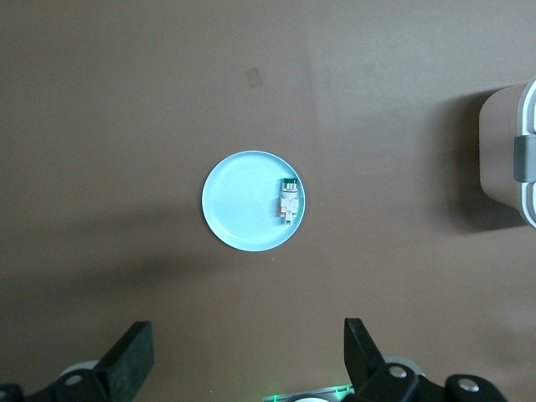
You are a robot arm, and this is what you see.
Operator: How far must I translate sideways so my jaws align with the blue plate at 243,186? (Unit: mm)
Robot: Looks like 40 millimetres to the left.
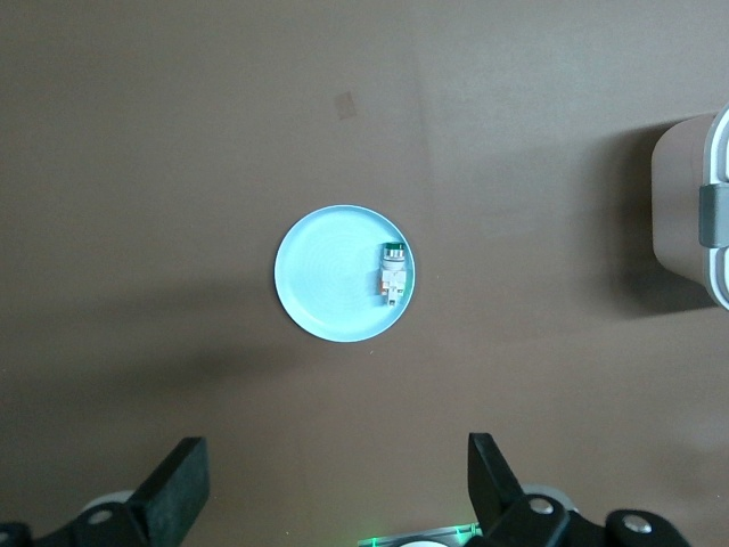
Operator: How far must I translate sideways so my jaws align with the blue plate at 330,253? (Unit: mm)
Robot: Looks like 40 millimetres to the left.
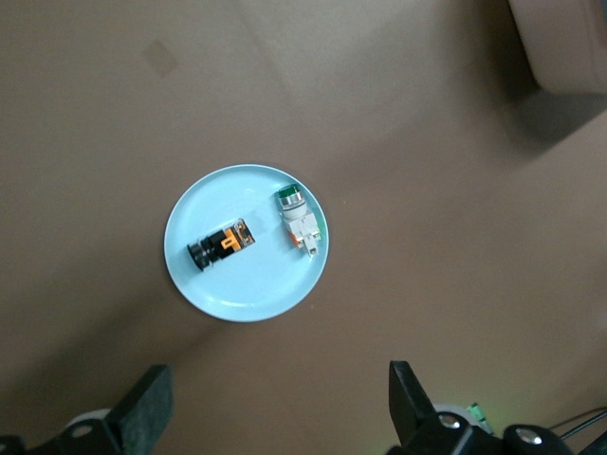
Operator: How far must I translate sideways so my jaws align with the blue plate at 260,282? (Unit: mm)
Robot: Looks like 46 millimetres to the left.
